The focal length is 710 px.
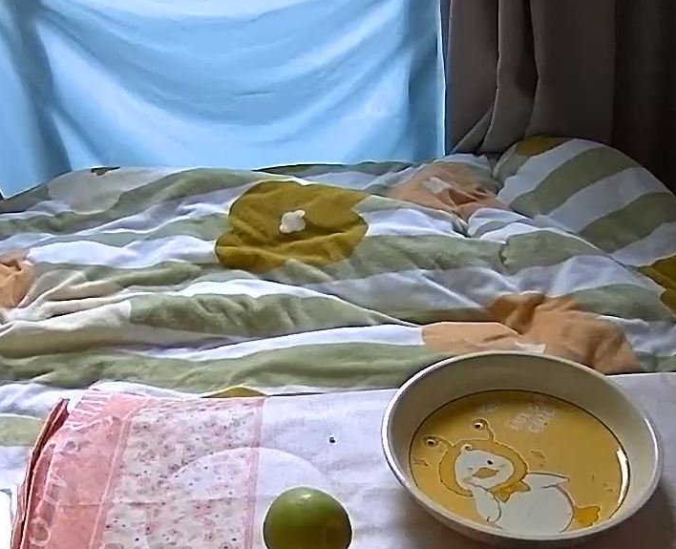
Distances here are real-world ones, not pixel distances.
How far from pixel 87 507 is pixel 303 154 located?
4.466 feet

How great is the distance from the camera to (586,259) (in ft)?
3.519

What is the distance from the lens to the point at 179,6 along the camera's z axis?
1.598 metres

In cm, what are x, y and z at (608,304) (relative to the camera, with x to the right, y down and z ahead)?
(39.0, 3.1, 98.5)

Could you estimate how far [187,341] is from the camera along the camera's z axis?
1.015 m

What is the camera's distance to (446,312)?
3.352 feet

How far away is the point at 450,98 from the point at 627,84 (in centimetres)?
40.8

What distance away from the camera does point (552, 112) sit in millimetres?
1411

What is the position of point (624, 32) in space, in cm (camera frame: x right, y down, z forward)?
(62.0, -57.0, 144.5)

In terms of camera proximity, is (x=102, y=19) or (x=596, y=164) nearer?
(x=596, y=164)

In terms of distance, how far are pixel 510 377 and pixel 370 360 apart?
362mm

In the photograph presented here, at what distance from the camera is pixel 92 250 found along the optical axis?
4.058ft

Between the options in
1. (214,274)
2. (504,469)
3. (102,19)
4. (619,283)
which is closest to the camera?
(504,469)

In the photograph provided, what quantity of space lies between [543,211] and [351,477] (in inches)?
37.71

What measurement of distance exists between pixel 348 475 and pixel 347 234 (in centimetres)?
68.2

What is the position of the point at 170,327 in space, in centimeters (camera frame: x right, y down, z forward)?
(-24.5, 7.3, 102.4)

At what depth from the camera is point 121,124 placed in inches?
67.27

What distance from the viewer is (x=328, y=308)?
103.6 cm

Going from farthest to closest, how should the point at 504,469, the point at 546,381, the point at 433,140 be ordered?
the point at 433,140
the point at 546,381
the point at 504,469

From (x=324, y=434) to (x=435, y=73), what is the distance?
4.407ft

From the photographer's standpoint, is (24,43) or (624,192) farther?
(24,43)

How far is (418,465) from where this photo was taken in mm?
496

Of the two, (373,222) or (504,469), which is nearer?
(504,469)
